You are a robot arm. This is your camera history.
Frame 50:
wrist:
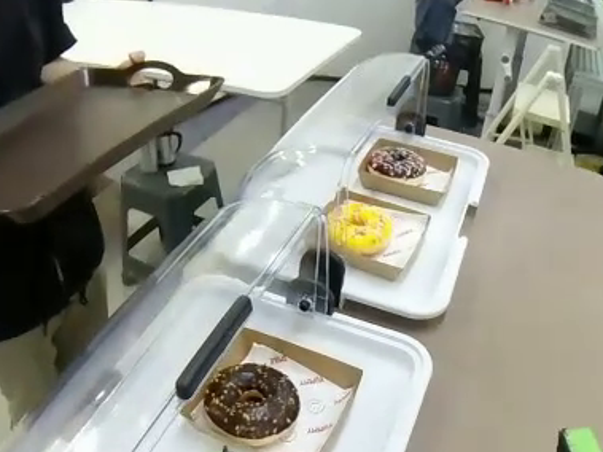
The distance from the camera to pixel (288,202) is 53.1cm.
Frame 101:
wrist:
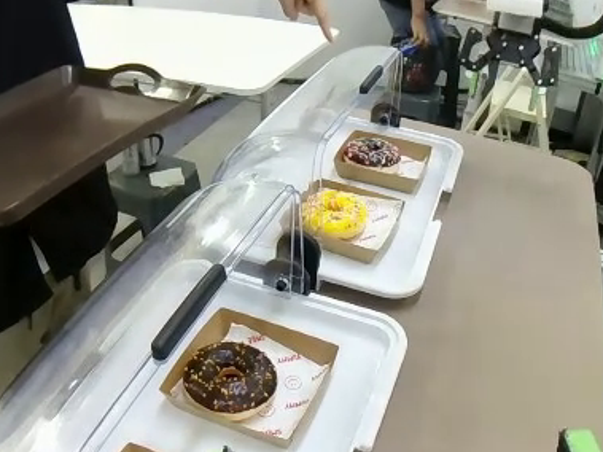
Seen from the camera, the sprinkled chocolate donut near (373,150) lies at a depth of 94.2cm.
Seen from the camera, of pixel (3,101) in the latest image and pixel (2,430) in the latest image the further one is pixel (3,101) in the latest image.
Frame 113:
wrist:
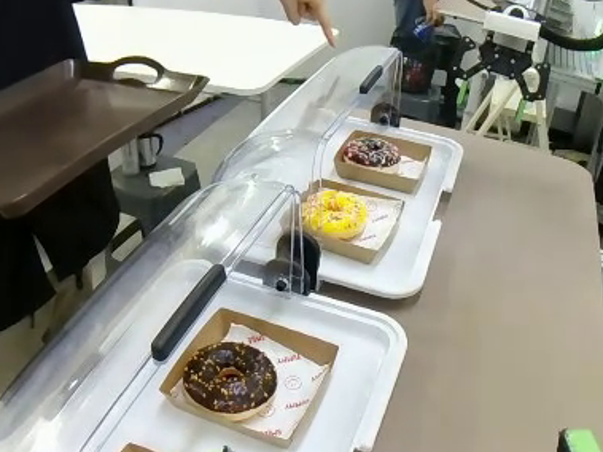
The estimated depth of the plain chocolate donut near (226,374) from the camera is 55.1cm.
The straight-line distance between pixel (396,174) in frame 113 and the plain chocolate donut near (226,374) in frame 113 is 49.3cm.
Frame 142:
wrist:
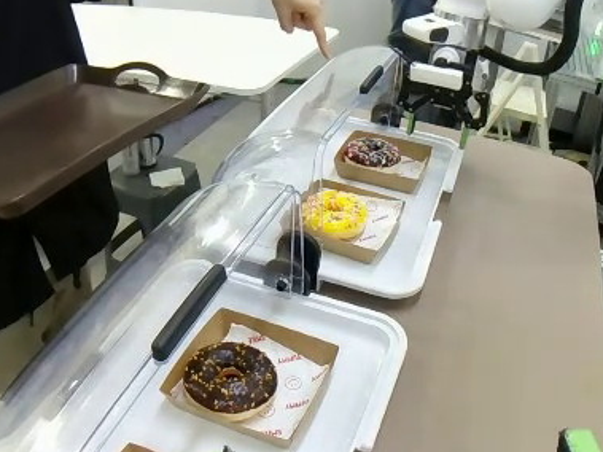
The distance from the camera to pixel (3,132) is 57.9cm.
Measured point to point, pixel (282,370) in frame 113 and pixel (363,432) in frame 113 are 11.4cm apart.
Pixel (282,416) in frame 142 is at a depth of 54.3cm.
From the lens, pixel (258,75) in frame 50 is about 129.9cm away.
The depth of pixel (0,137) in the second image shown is 57.2cm.
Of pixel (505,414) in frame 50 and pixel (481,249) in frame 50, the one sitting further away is pixel (481,249) in frame 50.
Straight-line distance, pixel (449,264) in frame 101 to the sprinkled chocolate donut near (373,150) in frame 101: 26.7cm.
